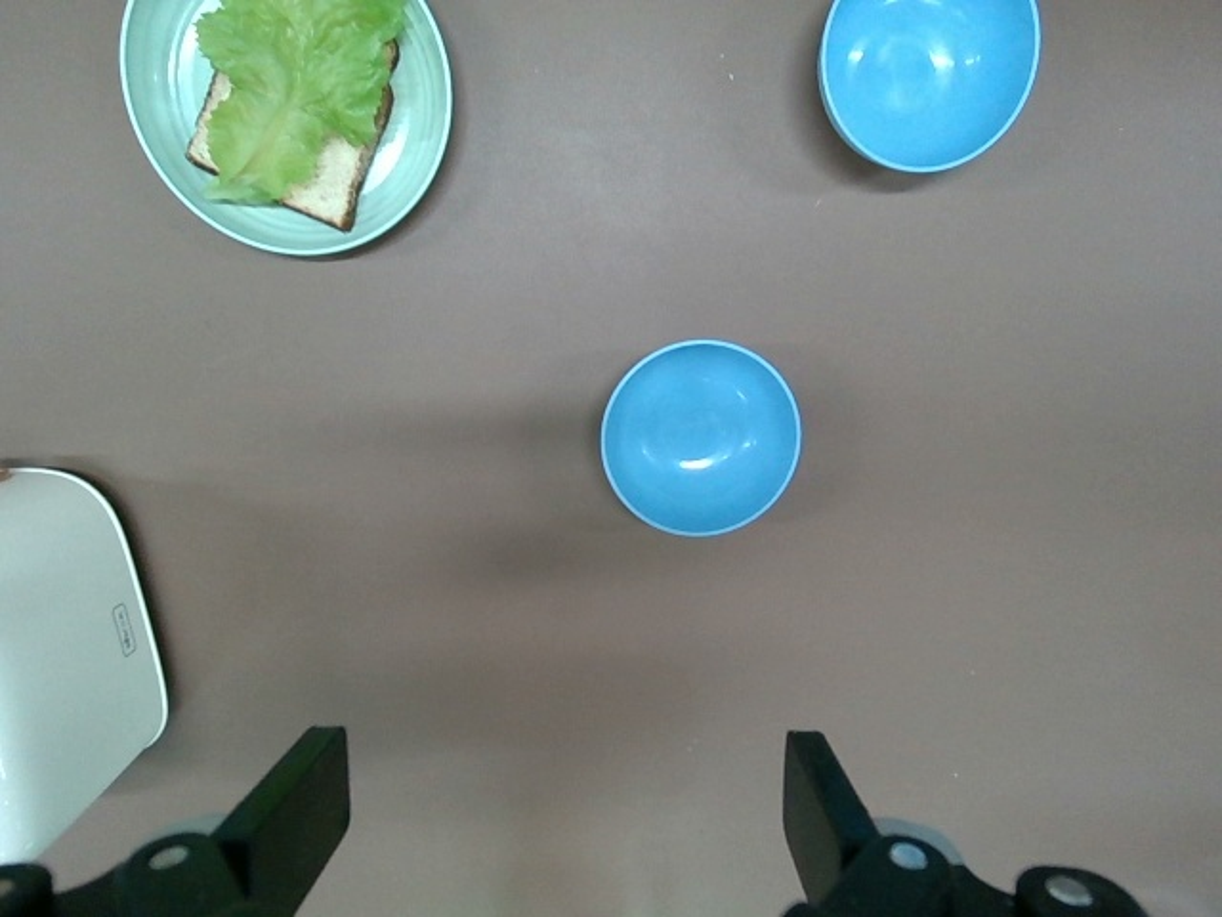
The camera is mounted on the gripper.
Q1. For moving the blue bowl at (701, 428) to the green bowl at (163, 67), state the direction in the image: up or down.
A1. up

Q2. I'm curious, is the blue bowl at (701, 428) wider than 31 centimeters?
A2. no

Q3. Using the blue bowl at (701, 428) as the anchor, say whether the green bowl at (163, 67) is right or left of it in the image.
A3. left

